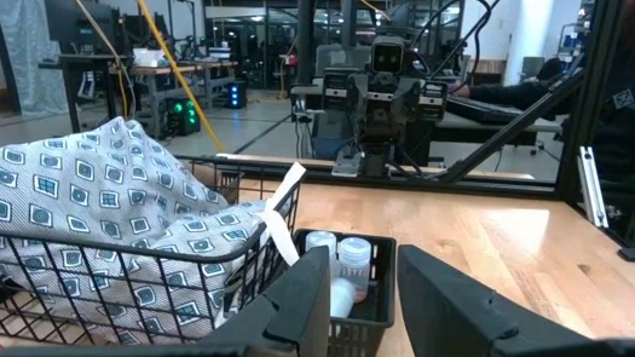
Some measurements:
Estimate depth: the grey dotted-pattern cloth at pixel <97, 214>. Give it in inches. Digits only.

14.6

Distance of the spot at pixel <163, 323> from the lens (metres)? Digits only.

0.302

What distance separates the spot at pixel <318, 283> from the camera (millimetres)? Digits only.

78

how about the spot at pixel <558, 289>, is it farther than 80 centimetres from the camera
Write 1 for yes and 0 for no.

0

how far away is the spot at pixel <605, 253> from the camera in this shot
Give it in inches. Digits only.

20.4

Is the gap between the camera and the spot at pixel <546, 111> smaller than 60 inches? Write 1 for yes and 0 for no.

1

